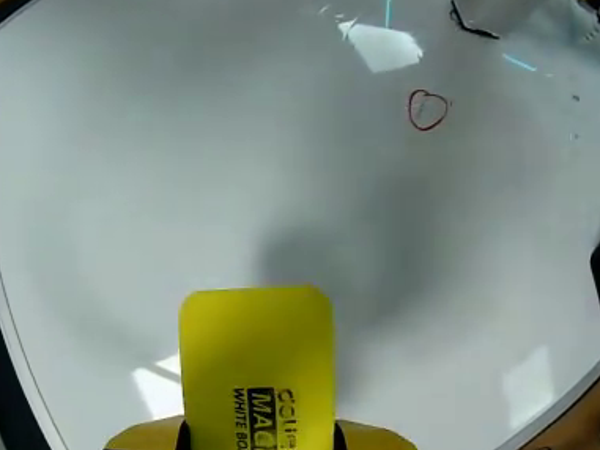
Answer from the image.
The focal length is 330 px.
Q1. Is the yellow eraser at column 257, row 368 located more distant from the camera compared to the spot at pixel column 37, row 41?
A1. No

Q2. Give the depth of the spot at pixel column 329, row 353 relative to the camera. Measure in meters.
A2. Depth: 0.094m.

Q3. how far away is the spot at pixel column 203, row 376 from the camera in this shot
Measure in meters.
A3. 0.085m, roughly.

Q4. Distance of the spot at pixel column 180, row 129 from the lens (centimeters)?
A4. Its depth is about 19.9cm.

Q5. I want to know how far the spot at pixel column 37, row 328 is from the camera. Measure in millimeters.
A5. Around 169mm.

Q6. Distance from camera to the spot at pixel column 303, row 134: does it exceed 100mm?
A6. Yes

